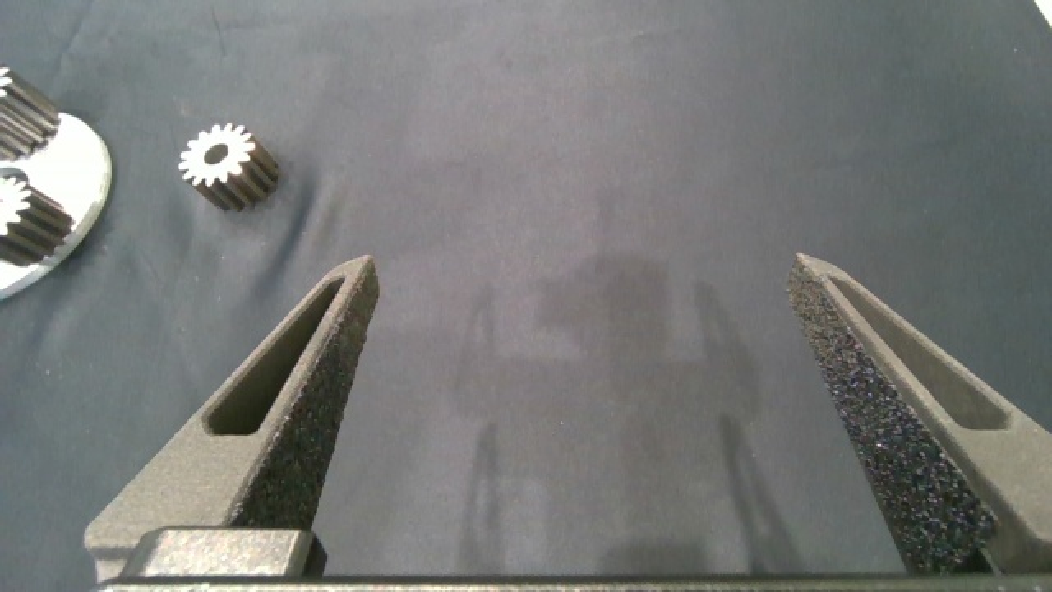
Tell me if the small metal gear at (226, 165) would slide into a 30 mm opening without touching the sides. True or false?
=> False
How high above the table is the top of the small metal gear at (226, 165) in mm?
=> 25
